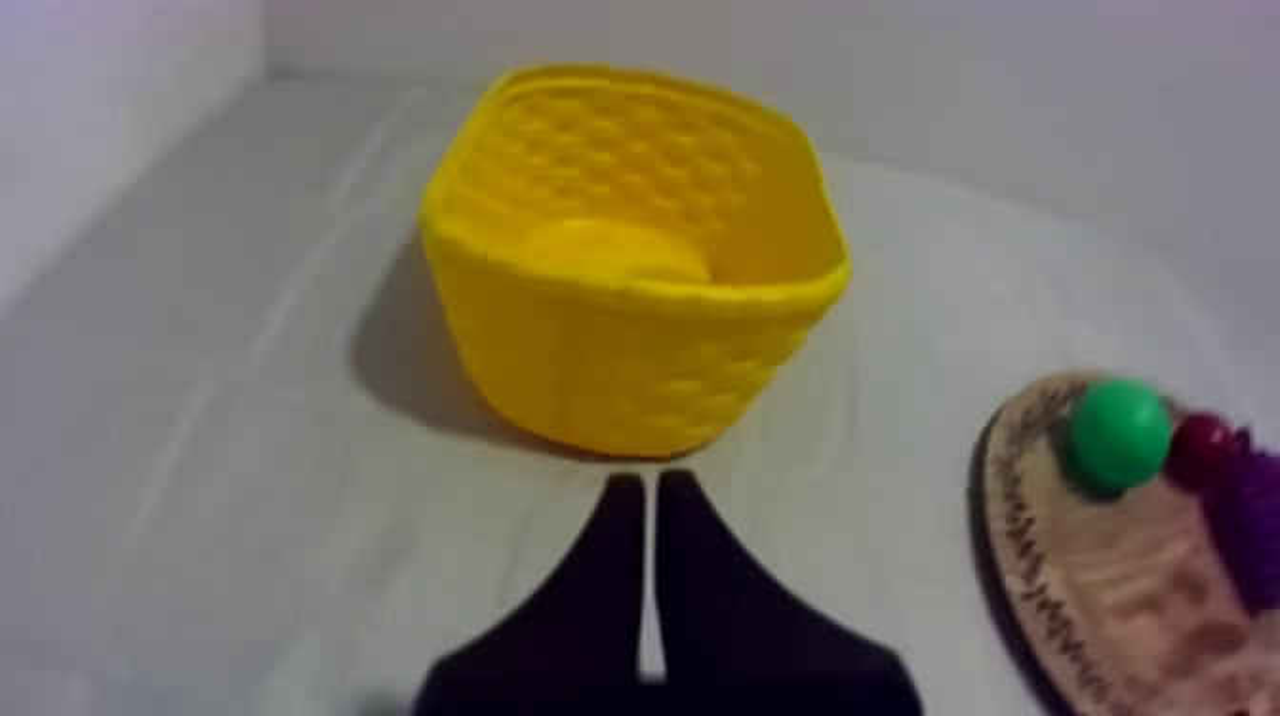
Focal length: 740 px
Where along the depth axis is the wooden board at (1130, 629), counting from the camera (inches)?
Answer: 12.7 inches
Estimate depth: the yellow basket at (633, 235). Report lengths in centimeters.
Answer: 48.3 centimeters
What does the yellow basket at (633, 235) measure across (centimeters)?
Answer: 17.0 centimeters
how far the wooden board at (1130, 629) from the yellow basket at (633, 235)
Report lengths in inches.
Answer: 15.6 inches
